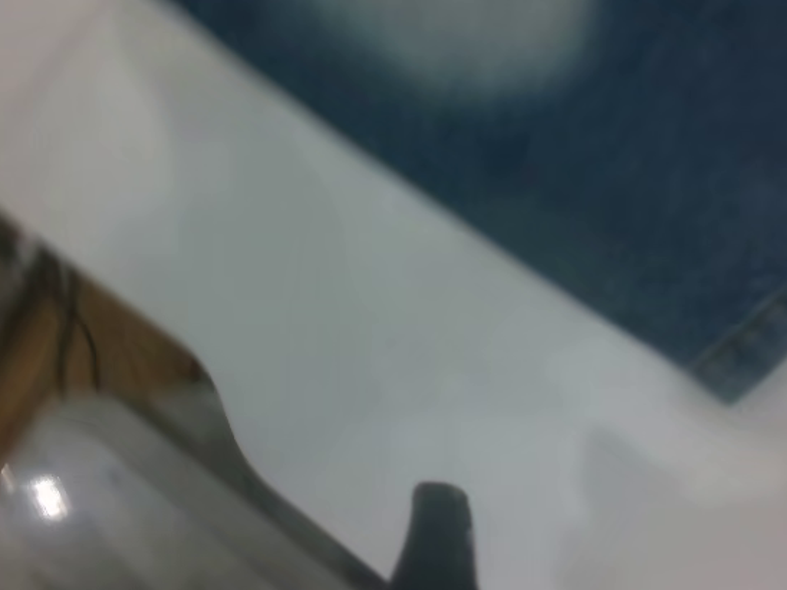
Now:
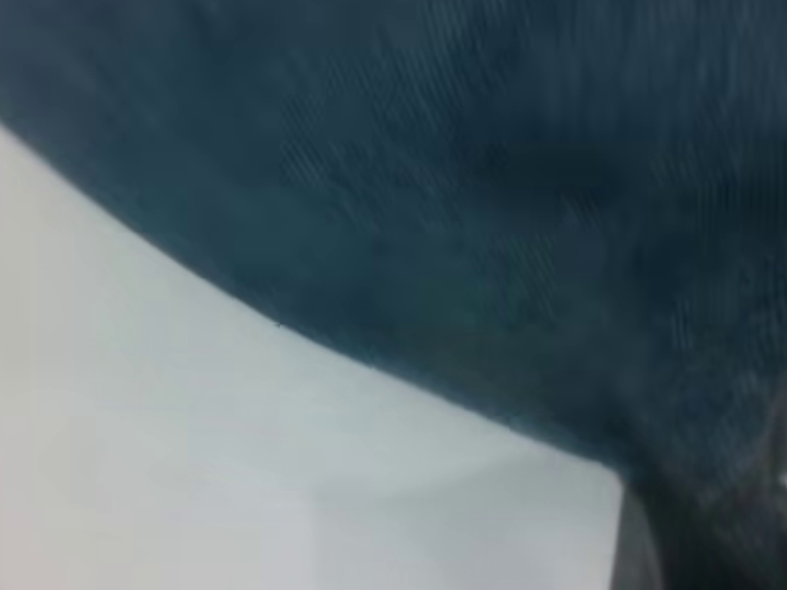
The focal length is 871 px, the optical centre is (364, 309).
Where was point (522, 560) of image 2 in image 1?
[636, 390]
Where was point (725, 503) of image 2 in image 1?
on the gripper
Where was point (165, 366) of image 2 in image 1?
[442, 301]
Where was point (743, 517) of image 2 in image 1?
on the gripper
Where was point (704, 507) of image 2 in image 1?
on the gripper
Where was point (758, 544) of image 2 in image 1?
on the gripper
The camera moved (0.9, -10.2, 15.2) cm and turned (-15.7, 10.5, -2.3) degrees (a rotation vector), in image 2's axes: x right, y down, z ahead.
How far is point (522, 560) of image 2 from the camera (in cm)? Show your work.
Match in image 1: (636, 390)
Lens distortion: small
Corrected for the turn = (636, 390) rotated by (15.7, -10.5, 2.3) degrees = (471, 158)
Disparity in y = 158 - 560 = -402 px
Pixels from centre = 158 - 309 = -151 px
Depth = (focal length * move down - pixels from centre * move ahead) / disparity = (871 * (-10.2) - (-151) * 15.2) / (-402) = (-8884.2 - (-2295.2)) / (-402) = -6589 / (-402) = 16.4 cm
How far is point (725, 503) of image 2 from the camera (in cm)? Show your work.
Match in image 1: it moves with the camera, so can't triangulate
Estimated depth ~ 11.8 cm
